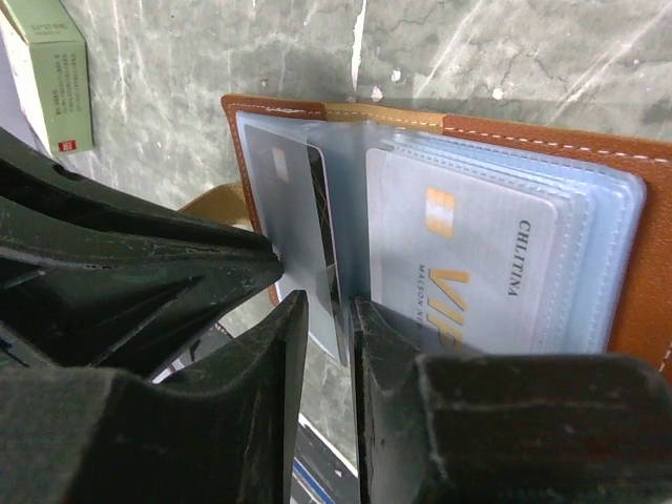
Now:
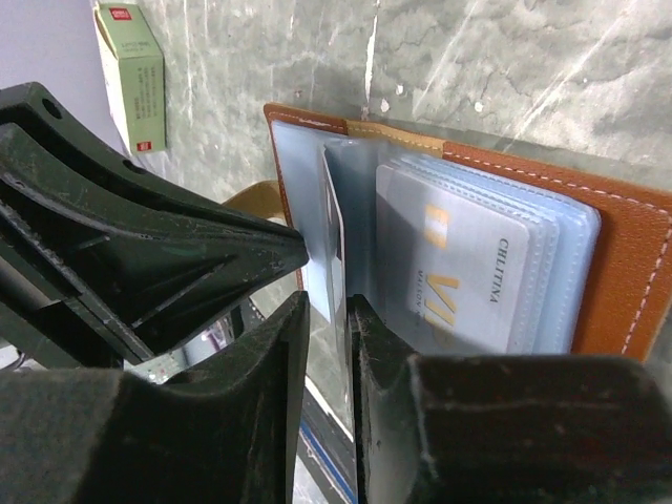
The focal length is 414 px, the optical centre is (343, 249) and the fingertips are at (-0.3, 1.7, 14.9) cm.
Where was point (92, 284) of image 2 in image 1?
[24, 330]
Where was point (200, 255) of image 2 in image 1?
[159, 280]
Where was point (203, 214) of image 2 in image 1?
[160, 226]
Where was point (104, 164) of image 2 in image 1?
[29, 171]
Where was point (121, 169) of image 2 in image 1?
[51, 176]
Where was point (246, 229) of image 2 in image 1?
[212, 245]
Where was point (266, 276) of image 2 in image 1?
[236, 296]
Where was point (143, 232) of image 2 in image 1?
[89, 261]
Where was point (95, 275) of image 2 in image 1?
[26, 319]
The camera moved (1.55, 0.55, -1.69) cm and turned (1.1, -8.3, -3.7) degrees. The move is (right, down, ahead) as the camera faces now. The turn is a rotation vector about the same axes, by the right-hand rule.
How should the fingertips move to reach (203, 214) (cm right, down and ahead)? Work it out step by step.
Same point in image 1: (160, 226)
Lens distortion: small
Corrected for the turn = (160, 226) rotated by (-1.1, 8.3, 3.7) degrees = (229, 226)
Parallax in x = 229 - 203 = 26 px
Pixels from centre = 229 - 343 = -114 px
Depth = (focal length · move right - pixels from centre · move ahead) / parallax = (414 · 1.55 - (-114) · (-1.69)) / 26 = (641.7 - 192.66) / 26 = 449.04 / 26 = 17.3 cm
Right of the camera = (x - centre x) · depth / focal length = (203 - 343) · 17.3 / 414 = -5.9 cm
Down from the camera = (y - centre y) · depth / focal length = (214 - 249) · 17.3 / 414 = -1.5 cm
Offset = (right, down, depth) - fingertips = (-5.9, -1.5, 17.3) - (-0.3, 1.7, 14.9) = (-5.6, -3.2, 2.4) cm
Between the fingers? no
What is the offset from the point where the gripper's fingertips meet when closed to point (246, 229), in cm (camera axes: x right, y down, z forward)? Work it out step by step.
Same point in image 1: (212, 245)
Lens distortion: small
Corrected for the turn = (212, 245) rotated by (-1.1, 8.3, 3.7) degrees = (276, 247)
Parallax in x = 276 - 246 = 30 px
Pixels from centre = 276 - 343 = -67 px
Depth = (focal length · move right - pixels from centre · move ahead) / parallax = (414 · 1.55 - (-67) · (-1.69)) / 30 = (641.7 - 113.23) / 30 = 528.47 / 30 = 17.6 cm
Right of the camera = (x - centre x) · depth / focal length = (246 - 343) · 17.6 / 414 = -4.1 cm
Down from the camera = (y - centre y) · depth / focal length = (229 - 249) · 17.6 / 414 = -0.9 cm
Offset = (right, down, depth) - fingertips = (-4.1, -0.9, 17.6) - (-0.3, 1.7, 14.9) = (-3.8, -2.6, 2.7) cm
Between the fingers? no
